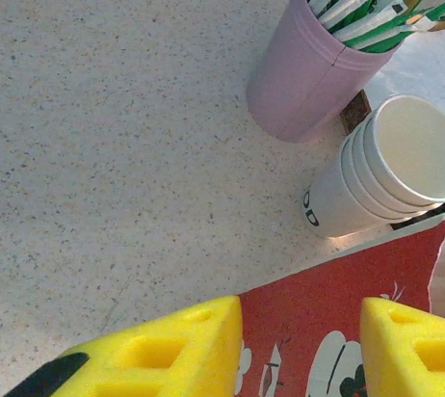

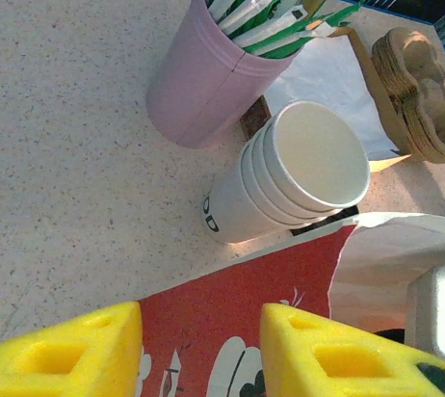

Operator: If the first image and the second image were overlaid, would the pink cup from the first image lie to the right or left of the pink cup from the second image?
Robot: right
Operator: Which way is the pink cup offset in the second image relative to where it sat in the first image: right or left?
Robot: left
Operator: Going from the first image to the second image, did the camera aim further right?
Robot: yes
